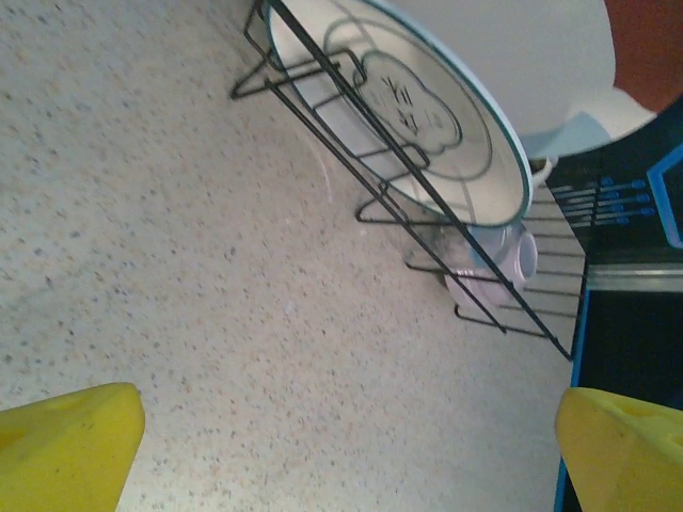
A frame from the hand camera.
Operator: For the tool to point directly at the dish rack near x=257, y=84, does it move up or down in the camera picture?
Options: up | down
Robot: up
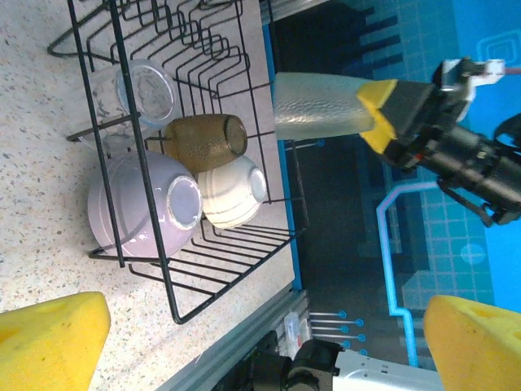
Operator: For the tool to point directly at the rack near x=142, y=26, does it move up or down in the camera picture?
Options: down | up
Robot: up
